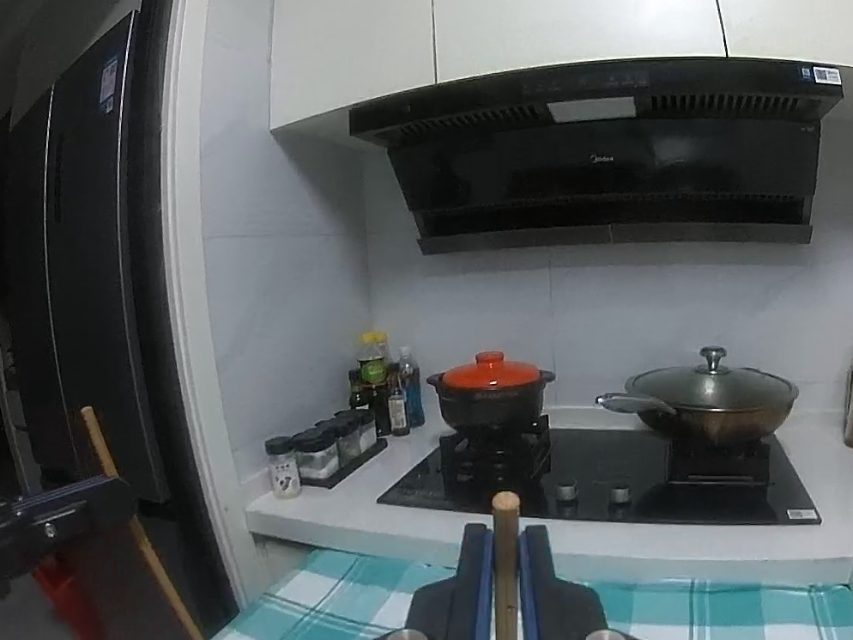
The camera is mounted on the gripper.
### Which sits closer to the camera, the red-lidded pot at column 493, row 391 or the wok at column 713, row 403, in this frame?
wok

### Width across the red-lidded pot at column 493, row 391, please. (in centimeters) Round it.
20

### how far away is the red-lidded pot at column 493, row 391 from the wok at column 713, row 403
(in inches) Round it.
15

